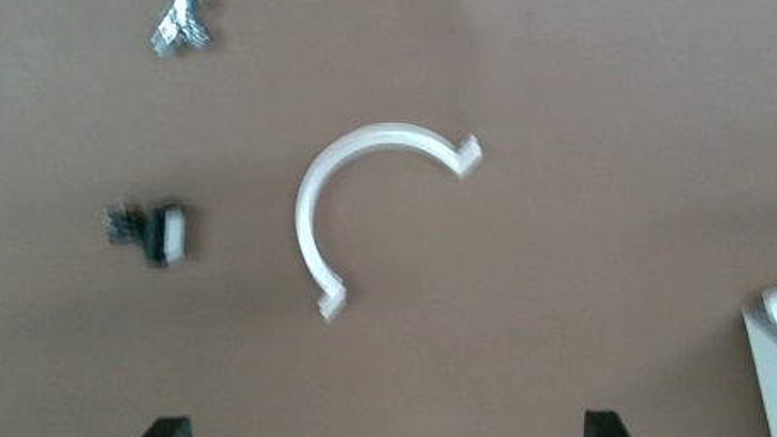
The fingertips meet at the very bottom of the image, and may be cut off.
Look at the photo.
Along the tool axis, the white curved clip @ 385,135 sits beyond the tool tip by 40.2 centimetres.
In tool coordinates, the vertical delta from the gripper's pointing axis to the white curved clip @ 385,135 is 6.3 centimetres up.
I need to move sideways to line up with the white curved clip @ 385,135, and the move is 3.2 centimetres left.
